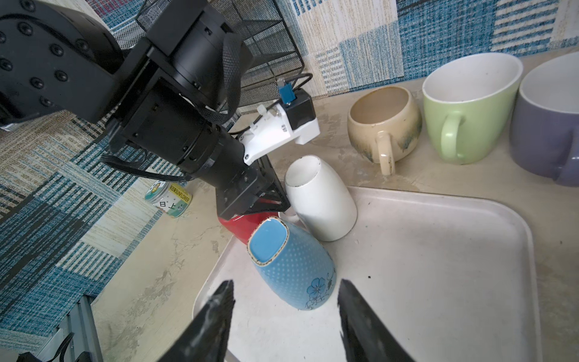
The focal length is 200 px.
To get the red mug near (248, 224) over to the blue mug near (291, 266), would it have to move closer to the camera or farther from the camera? Format: JSON

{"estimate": "closer"}

Judging by the photo, is the red mug near (248, 224) left of the gripper fingertips or right of them? Format: JSON

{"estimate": "left"}

